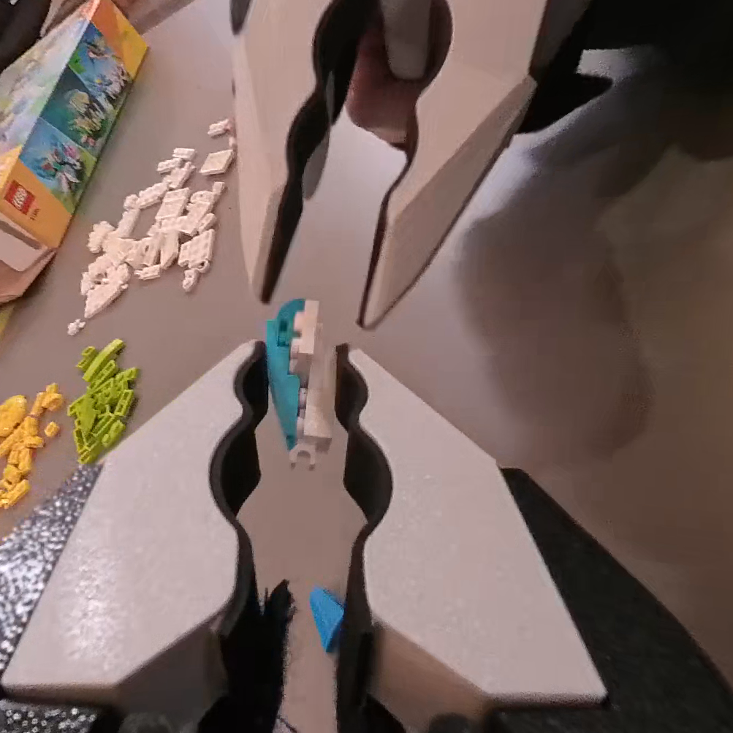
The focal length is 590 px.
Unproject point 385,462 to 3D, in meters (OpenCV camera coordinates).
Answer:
(0.002, 0.016, 0.096)

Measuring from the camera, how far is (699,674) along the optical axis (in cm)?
6.8

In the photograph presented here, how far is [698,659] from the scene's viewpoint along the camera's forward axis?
0.228 feet

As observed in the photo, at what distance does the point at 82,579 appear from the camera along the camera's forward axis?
0.229ft

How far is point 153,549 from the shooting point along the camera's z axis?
0.247ft

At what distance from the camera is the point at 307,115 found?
142 millimetres

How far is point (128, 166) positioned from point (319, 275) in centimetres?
28.8

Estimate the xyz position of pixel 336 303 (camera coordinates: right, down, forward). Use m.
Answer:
(-0.016, -0.028, 0.278)

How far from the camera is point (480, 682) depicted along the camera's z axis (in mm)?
64

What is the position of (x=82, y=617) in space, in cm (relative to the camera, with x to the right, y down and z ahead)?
(-3.4, 3.0, 6.5)

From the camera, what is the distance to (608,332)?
0.676 ft

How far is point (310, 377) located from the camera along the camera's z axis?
13.3cm

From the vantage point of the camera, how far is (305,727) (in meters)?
0.184

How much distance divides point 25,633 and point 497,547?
6.1 cm
